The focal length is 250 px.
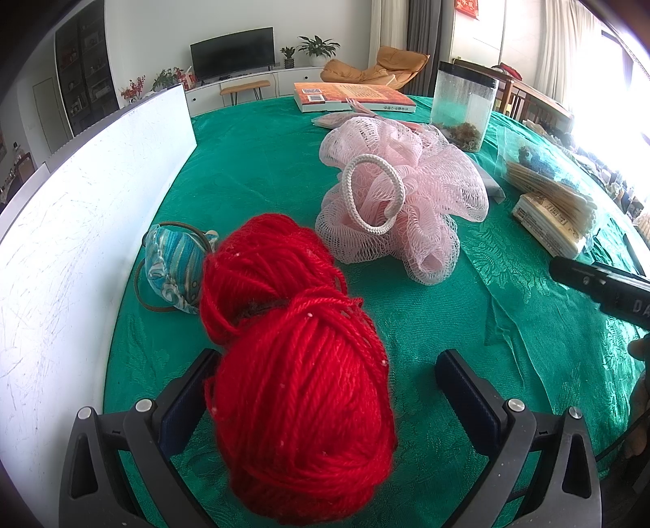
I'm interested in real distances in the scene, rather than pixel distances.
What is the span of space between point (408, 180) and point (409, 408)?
103 millimetres

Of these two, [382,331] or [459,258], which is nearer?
[382,331]

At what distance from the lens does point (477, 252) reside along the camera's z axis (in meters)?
0.154

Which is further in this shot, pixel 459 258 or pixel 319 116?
pixel 319 116

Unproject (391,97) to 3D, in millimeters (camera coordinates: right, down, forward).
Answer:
(111, -326, 353)

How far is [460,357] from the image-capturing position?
0.308 feet

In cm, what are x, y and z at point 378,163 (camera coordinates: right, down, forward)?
(1.9, -4.6, 9.0)

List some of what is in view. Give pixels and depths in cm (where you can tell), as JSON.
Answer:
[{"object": "white board", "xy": [81, 228]}, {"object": "pink mesh bath pouf", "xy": [402, 195]}, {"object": "red yarn skein", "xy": [293, 366], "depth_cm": 6.2}, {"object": "small blue patterned pouch", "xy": [175, 264], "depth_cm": 10.8}, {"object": "orange book", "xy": [354, 96]}]

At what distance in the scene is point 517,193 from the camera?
21.1cm

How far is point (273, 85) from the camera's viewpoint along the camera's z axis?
193.8 cm

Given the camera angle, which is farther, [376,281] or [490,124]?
[490,124]

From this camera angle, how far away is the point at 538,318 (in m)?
0.120

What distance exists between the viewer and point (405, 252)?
12.2 cm

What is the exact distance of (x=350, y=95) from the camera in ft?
1.133

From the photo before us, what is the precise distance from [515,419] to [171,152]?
331mm

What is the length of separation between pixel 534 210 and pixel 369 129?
0.540 ft

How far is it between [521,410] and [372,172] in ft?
0.372

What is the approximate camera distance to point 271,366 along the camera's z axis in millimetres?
62
